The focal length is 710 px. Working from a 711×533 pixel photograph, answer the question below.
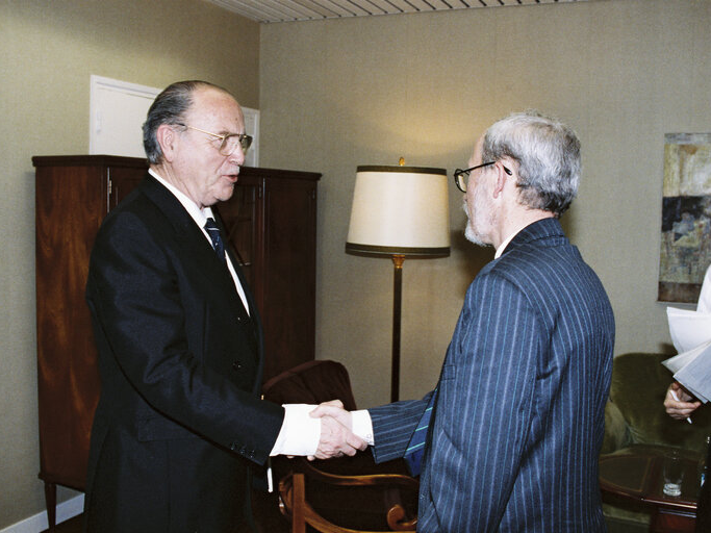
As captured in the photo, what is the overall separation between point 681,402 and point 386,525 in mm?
1234

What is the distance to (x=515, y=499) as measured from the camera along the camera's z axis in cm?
142

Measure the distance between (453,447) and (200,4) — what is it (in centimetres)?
401

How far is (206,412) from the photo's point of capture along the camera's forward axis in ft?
5.86

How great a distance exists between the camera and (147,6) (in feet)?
13.7

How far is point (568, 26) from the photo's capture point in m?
4.35

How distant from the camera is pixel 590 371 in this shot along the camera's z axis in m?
1.47

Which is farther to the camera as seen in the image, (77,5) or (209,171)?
(77,5)

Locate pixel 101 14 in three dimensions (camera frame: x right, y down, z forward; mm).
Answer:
(-1385, -1377, 3855)

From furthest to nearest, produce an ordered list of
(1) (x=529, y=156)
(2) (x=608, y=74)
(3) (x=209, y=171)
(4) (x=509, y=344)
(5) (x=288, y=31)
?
(5) (x=288, y=31) > (2) (x=608, y=74) > (3) (x=209, y=171) > (1) (x=529, y=156) > (4) (x=509, y=344)

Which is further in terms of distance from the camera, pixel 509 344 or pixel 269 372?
pixel 269 372

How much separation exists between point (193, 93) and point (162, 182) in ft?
0.93

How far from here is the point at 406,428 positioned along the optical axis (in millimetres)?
2075

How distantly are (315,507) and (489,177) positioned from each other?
6.09ft

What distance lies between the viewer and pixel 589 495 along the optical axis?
1529 mm

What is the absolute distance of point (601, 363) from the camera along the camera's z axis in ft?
5.04

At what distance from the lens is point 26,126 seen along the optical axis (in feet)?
11.4

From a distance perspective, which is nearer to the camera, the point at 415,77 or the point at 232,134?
the point at 232,134

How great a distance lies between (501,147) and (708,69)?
3.09 meters

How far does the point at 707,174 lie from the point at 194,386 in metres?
3.43

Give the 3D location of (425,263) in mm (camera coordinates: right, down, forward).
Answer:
(474, -18, 4840)

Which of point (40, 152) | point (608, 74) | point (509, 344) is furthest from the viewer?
point (608, 74)

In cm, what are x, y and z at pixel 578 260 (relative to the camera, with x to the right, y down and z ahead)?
(48, -1, 155)
